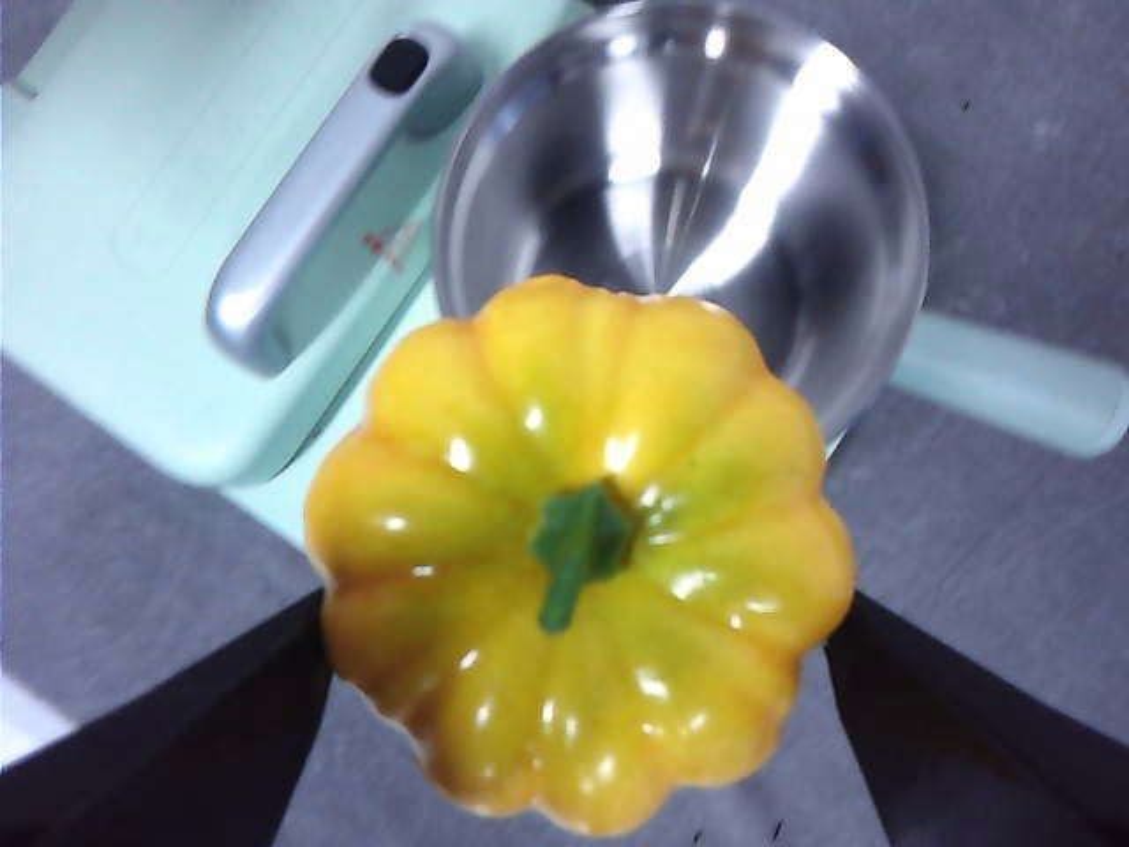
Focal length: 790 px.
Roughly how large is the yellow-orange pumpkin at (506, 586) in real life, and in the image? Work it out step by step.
Actual span: about 7.1 cm
Edges: (335, 666), (821, 441)
Apparent span = sqrt((821 - 335)^2 + (666 - 441)^2) = 536 px
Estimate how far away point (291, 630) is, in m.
0.106
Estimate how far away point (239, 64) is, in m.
0.317
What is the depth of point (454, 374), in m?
0.106
